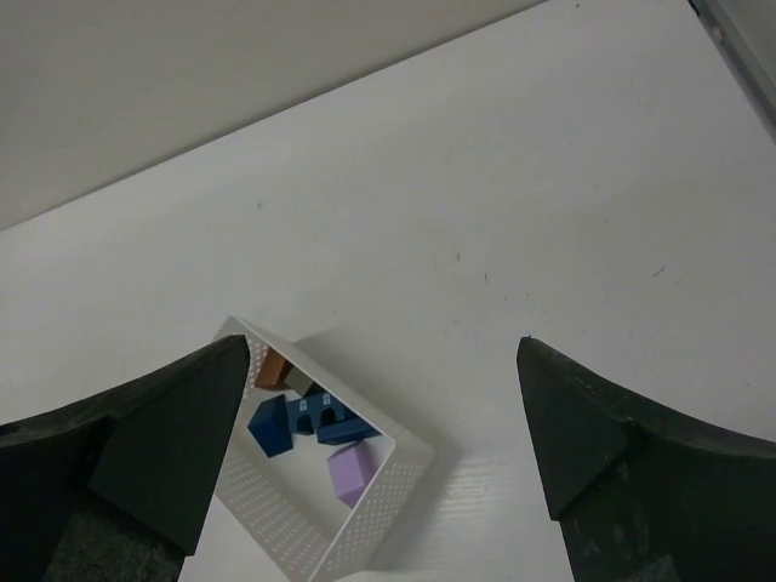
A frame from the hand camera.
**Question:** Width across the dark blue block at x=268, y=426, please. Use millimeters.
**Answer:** Approx. 35 millimeters

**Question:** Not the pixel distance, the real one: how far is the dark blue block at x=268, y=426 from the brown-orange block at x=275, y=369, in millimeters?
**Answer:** Approx. 54 millimeters

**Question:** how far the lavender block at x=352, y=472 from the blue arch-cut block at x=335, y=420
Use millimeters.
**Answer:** Approx. 52 millimeters

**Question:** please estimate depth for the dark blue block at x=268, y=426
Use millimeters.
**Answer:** Approx. 450 millimeters

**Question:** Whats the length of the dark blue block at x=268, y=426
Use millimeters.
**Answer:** Approx. 54 millimeters

